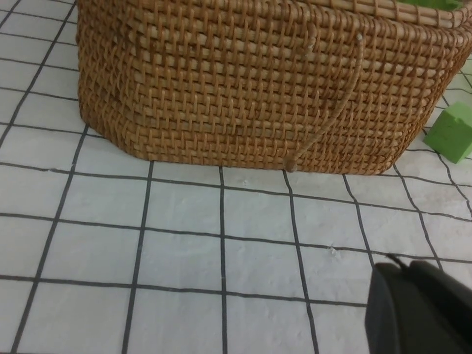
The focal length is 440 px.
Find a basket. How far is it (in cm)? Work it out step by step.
Location: (257, 88)
Opposite edges: (78, 87), (446, 87)
Size in the image = 446 - 78 = 368 px
Actual size ≈ 25.2 cm
Distance from the camera = focal length · actual size / size in the image = 440 · 25.2 / 368 = 30.1 cm
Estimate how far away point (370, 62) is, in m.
0.277
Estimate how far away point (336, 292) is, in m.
0.265
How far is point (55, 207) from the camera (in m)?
0.265
